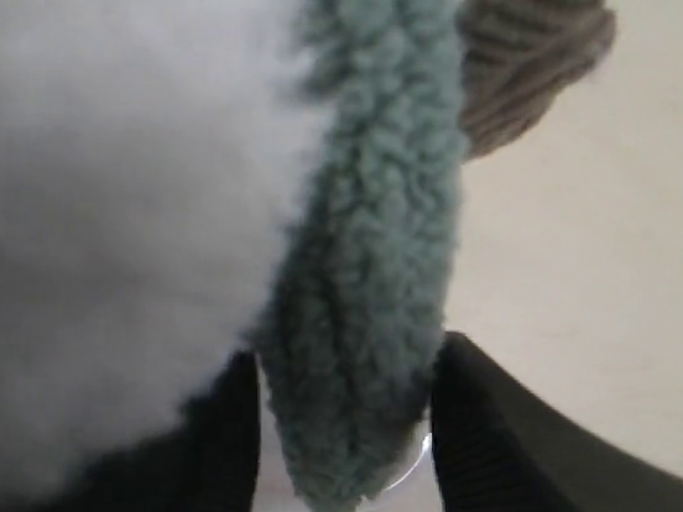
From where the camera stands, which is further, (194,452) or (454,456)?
(454,456)

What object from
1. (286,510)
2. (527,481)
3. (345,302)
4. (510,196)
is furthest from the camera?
(510,196)

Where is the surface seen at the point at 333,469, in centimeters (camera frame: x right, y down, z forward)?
(-0.2, 3.9, 11.2)

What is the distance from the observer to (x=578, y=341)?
23.0cm

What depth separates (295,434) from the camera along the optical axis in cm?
11.0

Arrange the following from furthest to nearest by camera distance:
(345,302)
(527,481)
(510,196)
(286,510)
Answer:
(510,196) → (286,510) → (345,302) → (527,481)

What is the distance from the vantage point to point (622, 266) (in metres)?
0.239

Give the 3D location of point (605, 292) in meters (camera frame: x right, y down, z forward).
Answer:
(0.099, 0.014, 0.236)

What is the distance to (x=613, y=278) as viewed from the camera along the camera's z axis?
237mm

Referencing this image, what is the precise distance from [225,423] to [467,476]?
3.9cm

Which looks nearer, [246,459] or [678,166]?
[246,459]

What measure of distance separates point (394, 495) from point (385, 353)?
123mm

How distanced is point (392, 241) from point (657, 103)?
21.1cm

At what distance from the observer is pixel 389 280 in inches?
3.62

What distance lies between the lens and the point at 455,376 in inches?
3.95

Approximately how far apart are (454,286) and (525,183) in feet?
0.160

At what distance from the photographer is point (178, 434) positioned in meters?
0.081

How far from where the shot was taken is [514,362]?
22.2cm

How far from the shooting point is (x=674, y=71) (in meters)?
0.258

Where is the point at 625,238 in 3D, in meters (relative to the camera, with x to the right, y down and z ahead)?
(0.109, -0.007, 0.241)

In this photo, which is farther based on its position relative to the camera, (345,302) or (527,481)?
(345,302)

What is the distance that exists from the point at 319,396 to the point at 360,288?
22mm

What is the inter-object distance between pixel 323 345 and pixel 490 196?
0.143 meters
